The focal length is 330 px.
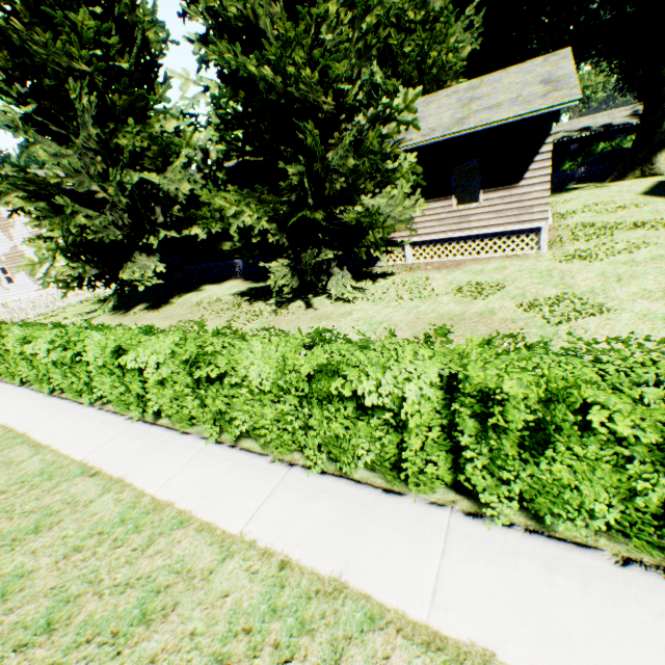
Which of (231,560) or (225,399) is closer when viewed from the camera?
(231,560)

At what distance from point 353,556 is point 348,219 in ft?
29.7

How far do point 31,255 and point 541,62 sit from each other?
34548 mm

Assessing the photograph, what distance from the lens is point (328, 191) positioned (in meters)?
9.70

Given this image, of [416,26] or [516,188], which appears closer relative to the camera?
[516,188]

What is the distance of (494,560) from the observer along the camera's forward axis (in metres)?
3.15

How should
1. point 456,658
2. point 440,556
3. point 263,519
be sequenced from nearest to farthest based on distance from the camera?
point 456,658 < point 440,556 < point 263,519

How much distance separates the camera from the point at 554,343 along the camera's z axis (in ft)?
21.4

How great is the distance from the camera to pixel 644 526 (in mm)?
2965

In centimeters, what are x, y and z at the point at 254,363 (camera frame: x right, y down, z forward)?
(-106, 42, 450)

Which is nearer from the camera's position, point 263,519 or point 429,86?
point 263,519

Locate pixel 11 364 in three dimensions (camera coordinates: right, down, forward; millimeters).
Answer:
(-9279, 917, 9625)

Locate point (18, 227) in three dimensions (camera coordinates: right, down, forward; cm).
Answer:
(-2378, -798, 2516)

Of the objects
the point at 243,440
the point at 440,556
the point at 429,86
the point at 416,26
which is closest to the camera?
the point at 440,556

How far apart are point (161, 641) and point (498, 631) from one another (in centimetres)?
299

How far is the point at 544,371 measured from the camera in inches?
114

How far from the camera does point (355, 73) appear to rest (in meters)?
10.8

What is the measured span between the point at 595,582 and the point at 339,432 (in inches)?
105

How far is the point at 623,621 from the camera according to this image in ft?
8.45

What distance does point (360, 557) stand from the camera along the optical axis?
343 centimetres

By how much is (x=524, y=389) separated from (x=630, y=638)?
1949 millimetres

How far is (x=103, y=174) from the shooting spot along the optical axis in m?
14.5

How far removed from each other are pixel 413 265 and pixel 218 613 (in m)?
13.2
